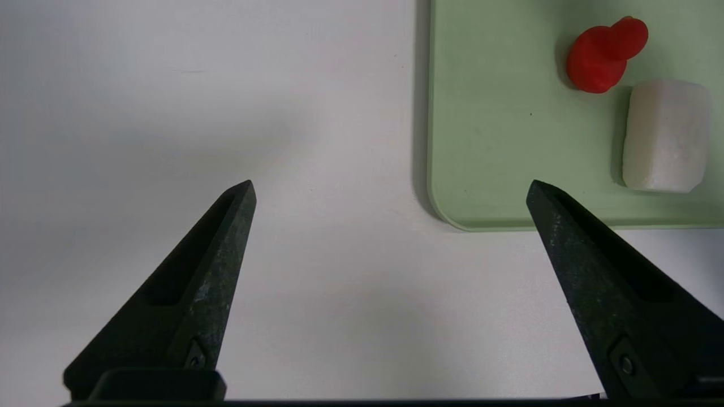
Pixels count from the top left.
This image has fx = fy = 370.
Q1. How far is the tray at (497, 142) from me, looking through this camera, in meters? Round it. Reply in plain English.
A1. Roughly 0.27 meters from the viewpoint.

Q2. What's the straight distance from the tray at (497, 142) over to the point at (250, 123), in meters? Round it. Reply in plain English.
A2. Approximately 0.17 meters.

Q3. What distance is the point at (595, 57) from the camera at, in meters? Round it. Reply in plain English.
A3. About 0.26 meters from the camera.

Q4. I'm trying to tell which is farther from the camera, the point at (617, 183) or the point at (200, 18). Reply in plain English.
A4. The point at (617, 183) is the farther one.

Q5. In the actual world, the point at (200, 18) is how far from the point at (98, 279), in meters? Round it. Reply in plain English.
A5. Looks like 0.16 meters.

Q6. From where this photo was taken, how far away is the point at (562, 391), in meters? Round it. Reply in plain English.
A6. It's 0.30 meters away.

